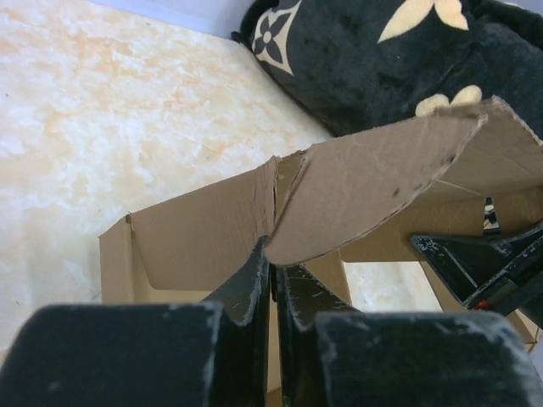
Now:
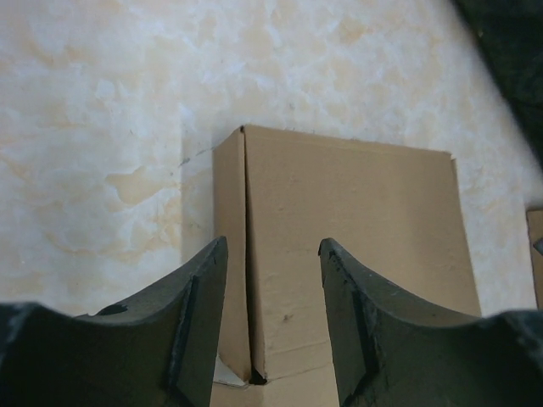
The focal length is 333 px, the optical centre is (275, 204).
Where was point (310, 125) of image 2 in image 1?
hidden
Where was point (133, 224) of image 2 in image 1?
hidden
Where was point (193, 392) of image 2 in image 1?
on the gripper
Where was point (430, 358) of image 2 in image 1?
on the gripper
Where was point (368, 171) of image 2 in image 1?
hidden
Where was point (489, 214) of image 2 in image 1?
hidden
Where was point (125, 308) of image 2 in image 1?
on the gripper
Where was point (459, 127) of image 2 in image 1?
hidden
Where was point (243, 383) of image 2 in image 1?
out of view
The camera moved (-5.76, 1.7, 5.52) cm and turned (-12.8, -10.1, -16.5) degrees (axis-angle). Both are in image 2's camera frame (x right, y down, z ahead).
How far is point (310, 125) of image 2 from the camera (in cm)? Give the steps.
Same point in image 1: hidden, so can't triangulate
Estimated depth ≈ 35.5 cm
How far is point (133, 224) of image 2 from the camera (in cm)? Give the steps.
Same point in image 1: hidden, so can't triangulate
Estimated depth ≈ 26.1 cm
